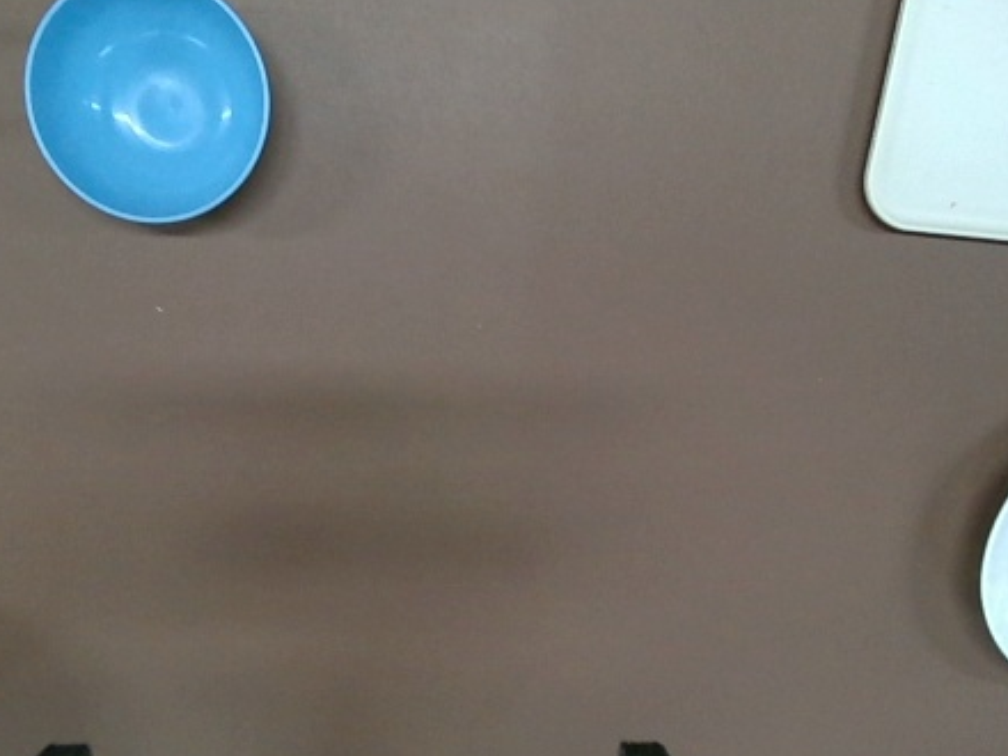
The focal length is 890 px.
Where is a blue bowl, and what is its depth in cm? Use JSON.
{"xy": [145, 72], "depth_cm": 52.1}
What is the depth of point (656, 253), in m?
0.57
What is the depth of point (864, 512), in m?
0.62
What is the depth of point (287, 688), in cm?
64.4
